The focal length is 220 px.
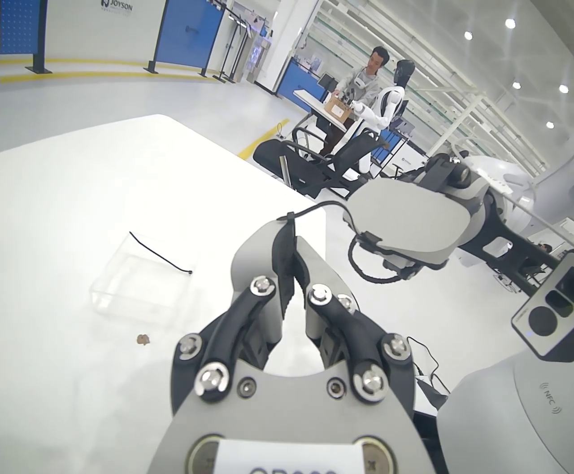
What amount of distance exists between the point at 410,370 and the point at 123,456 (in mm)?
253

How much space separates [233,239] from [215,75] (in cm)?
474.0

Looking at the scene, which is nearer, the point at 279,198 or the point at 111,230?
the point at 111,230

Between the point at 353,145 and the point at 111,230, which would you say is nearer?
the point at 111,230

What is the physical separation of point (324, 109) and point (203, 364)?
2550 millimetres

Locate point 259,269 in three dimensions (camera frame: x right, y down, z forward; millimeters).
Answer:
(-13, 14, 91)

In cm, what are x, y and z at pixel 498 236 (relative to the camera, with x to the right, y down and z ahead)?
(17.5, 0.0, 17.2)

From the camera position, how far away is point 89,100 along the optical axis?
1590mm

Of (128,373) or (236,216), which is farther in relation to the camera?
(236,216)

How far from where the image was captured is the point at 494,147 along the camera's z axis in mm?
4659

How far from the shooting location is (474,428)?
283 mm

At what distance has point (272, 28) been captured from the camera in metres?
4.127

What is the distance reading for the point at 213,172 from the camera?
1.808ft

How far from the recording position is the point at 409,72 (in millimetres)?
2109

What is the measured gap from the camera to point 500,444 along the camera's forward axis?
9.49 inches

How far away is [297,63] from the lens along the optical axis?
472.0 centimetres

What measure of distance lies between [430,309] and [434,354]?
0.582m
